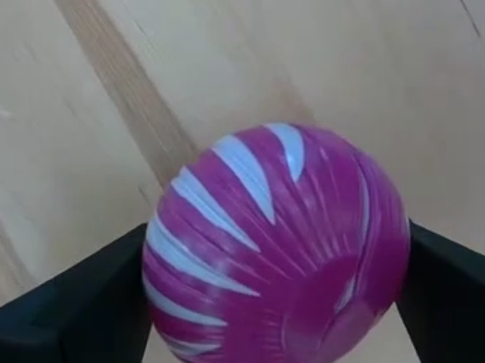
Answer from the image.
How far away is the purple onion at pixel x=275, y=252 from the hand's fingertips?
1.4 in.

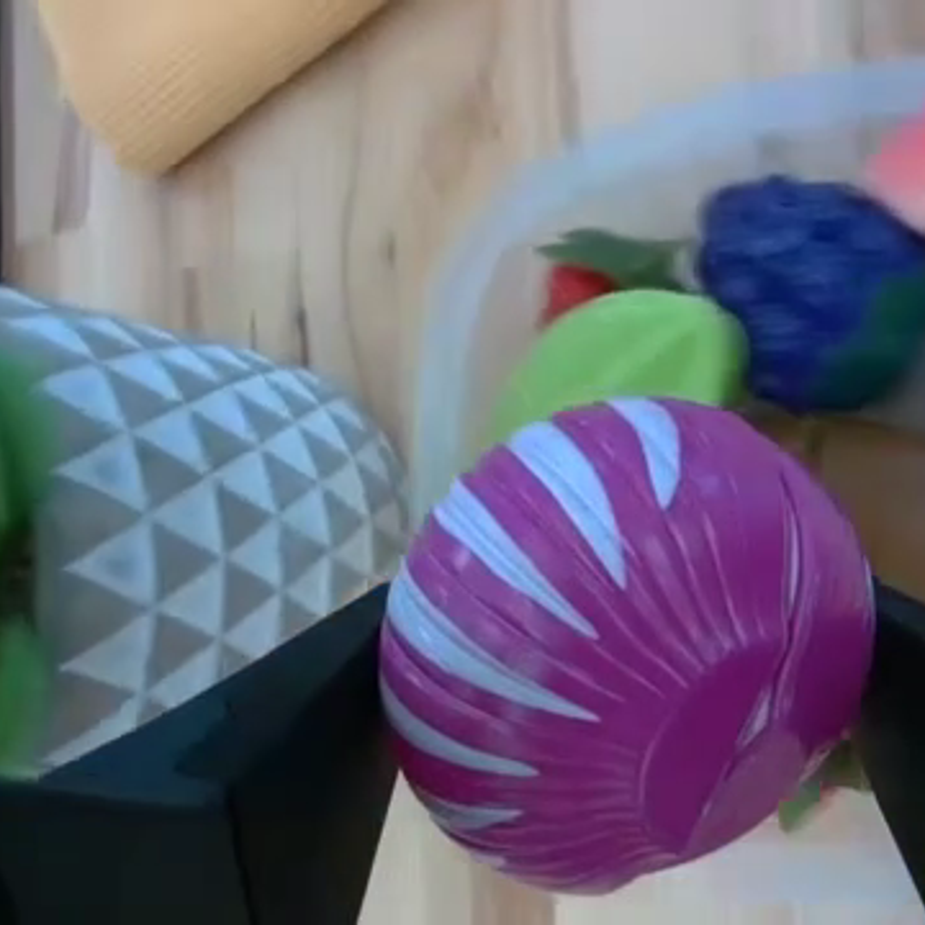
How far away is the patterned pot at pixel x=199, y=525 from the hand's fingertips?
3.9 in.

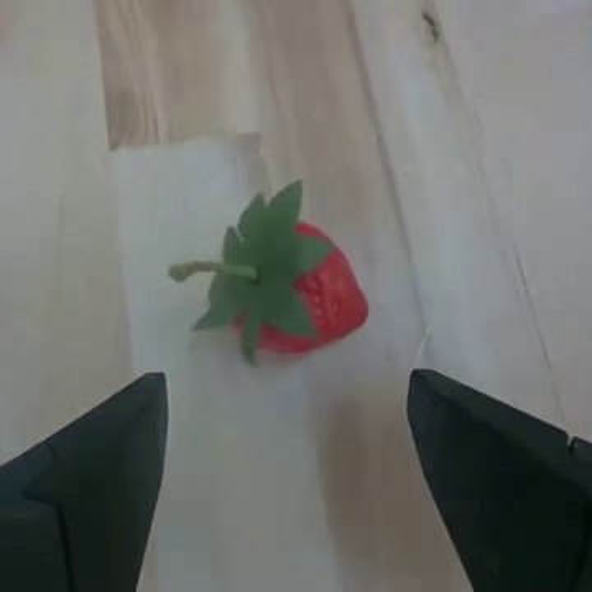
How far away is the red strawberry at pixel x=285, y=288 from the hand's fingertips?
0.9 in.

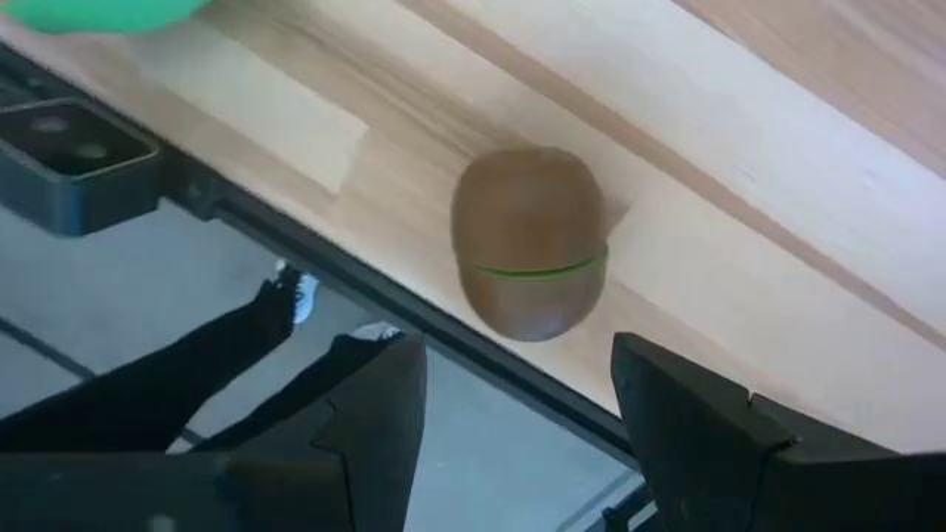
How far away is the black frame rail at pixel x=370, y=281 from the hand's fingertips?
4.7 in.

